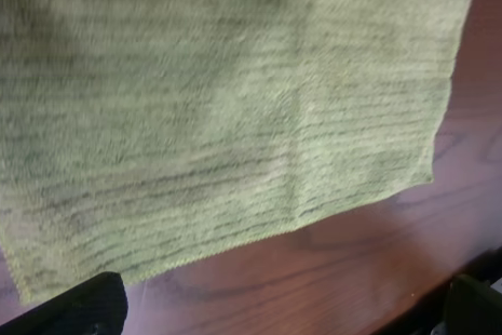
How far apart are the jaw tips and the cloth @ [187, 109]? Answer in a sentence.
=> The gap between the jaw tips and the cloth @ [187, 109] is about 4.4 in.
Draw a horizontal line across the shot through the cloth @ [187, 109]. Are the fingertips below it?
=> Yes.
